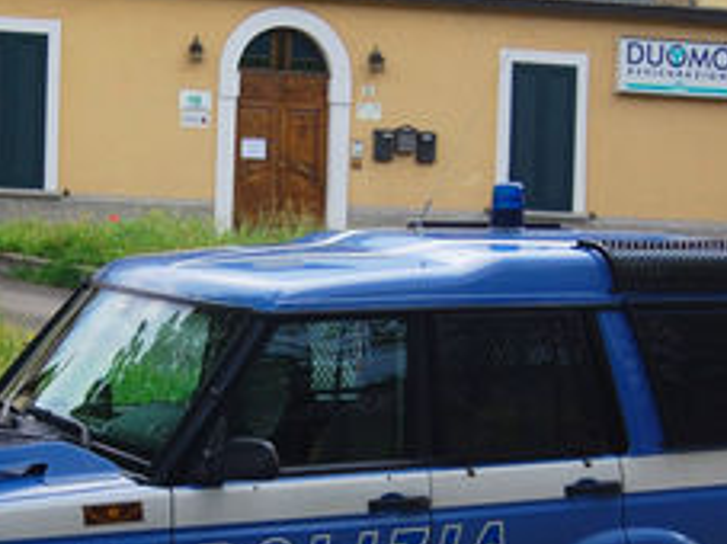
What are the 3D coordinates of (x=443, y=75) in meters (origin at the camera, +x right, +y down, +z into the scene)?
(1.18, -2.94, 31.15)

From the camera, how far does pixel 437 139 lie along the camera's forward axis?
31024 millimetres

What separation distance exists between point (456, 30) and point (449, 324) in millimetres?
23560

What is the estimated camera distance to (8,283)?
850 inches

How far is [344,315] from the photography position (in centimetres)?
775

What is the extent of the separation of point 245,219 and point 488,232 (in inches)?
834

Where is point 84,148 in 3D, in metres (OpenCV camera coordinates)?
(-3.98, -1.77, 29.21)

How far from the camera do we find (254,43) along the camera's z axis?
30.6m

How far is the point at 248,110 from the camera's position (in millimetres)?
30429

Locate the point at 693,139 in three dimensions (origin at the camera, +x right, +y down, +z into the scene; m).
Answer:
(5.05, -2.03, 32.42)

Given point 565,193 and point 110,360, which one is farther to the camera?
point 565,193

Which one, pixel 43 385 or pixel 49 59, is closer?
pixel 43 385

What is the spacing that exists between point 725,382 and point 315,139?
22.5 m

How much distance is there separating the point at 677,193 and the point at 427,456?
25.0m

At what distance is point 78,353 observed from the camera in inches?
322

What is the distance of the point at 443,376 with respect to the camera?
7.91 m

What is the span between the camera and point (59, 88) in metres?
29.1

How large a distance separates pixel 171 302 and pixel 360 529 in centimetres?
120

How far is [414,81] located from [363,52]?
2.91 ft

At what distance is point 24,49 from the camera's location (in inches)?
1140

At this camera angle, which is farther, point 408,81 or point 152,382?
point 408,81
